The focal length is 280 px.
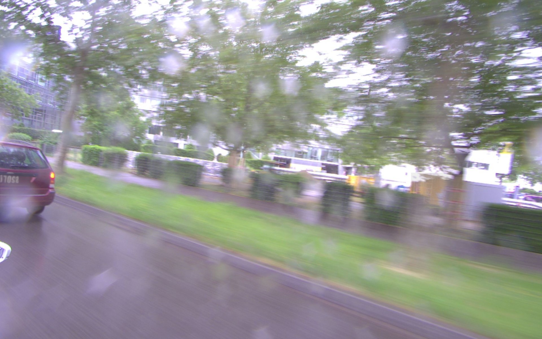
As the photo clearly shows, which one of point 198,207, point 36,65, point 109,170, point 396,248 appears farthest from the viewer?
point 109,170

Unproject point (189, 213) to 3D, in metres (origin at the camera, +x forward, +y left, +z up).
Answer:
(7.77, 2.30, -0.97)

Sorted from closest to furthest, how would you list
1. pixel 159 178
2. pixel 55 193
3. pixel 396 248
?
pixel 55 193
pixel 396 248
pixel 159 178

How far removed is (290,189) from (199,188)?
6630mm

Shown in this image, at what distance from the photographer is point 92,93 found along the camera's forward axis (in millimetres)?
19209

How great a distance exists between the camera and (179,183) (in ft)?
64.0

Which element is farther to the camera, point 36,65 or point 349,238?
point 36,65

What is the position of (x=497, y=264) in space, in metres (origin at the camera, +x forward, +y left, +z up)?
(6.70, -5.41, -2.02)

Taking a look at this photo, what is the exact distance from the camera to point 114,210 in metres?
6.91

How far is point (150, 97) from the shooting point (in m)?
76.7

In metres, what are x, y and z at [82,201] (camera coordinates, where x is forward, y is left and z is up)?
(7.69, 5.25, -0.64)

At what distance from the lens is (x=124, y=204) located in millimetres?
7402

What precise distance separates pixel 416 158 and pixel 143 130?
34.9 m

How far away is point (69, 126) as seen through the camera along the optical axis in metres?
13.0

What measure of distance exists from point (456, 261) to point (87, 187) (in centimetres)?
1086

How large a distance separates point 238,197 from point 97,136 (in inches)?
1225

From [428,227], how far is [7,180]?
739cm

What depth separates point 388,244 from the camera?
290 inches

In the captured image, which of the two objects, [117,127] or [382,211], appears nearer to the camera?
[382,211]

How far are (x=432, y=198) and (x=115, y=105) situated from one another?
69.7ft

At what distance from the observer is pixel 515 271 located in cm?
671

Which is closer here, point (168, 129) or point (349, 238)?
point (349, 238)

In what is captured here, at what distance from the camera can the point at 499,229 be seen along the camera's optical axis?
10110 mm
